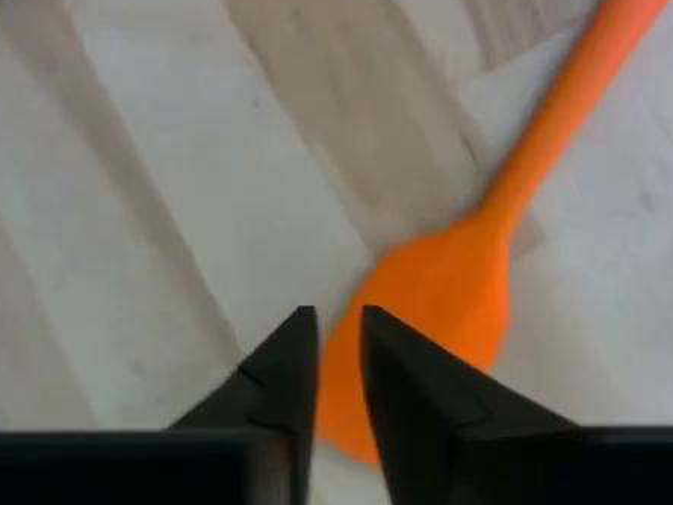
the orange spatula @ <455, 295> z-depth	13 cm.
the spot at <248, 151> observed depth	14 cm.
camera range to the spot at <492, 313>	13 cm.
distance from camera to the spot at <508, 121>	14 cm.
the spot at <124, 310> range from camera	14 cm.
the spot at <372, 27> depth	14 cm.
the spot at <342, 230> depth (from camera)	14 cm.
